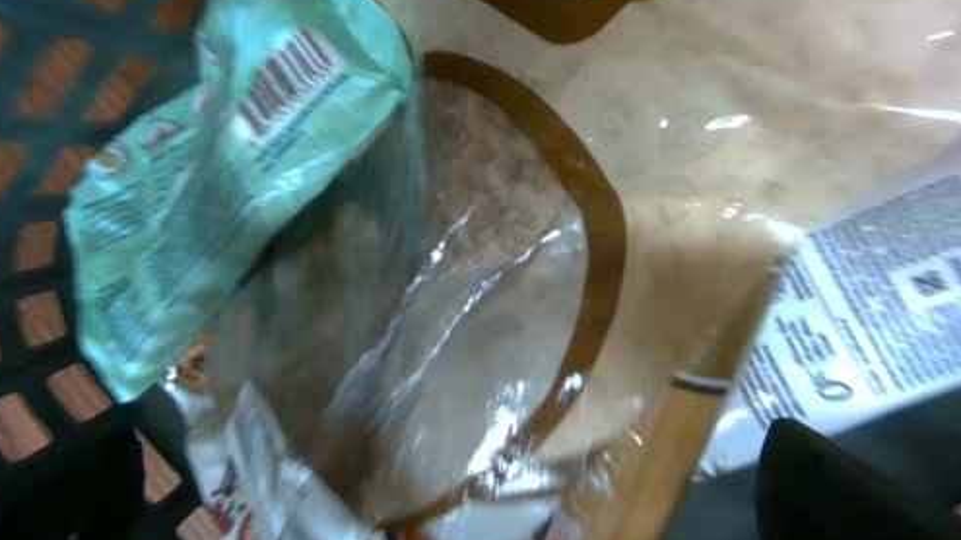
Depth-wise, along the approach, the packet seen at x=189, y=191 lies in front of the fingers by nine centimetres.
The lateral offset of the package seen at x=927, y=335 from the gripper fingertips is ten centimetres to the right.
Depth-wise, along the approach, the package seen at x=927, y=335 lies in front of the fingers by four centimetres.
